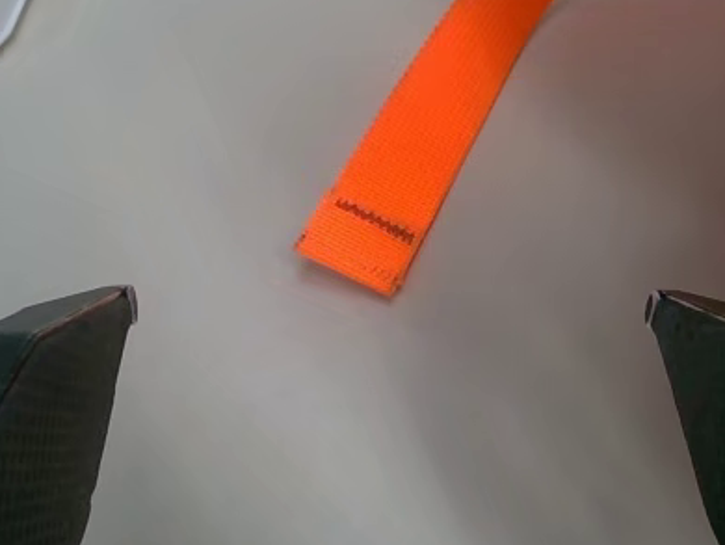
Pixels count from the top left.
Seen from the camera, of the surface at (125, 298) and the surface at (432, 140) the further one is the surface at (432, 140).
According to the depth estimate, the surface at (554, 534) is 110 mm from the camera.
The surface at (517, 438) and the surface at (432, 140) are 65 mm apart.
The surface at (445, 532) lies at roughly 113 mm from the camera.
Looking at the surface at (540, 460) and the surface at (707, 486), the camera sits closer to the surface at (707, 486).
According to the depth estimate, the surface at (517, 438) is 119 mm from the camera.
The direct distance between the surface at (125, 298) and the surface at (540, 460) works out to 68 mm.
